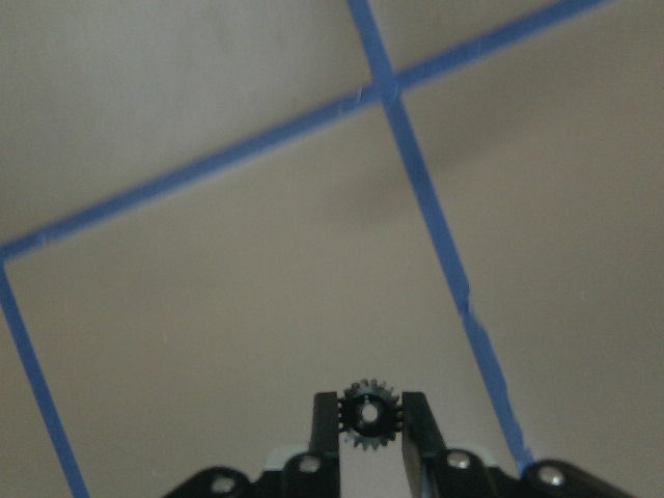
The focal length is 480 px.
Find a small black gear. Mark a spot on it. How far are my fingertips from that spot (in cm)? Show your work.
Where the fingertips would meet: pixel (369, 422), depth ≈ 16.0 cm
Small black gear: pixel (369, 410), depth ≈ 14.5 cm
Forward = object depth - fingertip depth = 14.5 - 16.0 = -1.5 cm
Right of the fingertips ≈ -0.1 cm
Down from the fingertips ≈ -0.9 cm
Total distance = sqrt(forward^2 + right^2 + down^2) = sqrt((-1.5)^2 + (-0.1)^2 + (-0.9)^2) = 1.8 cm
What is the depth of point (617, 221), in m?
0.230
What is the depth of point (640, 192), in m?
0.228
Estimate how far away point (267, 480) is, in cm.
10.5
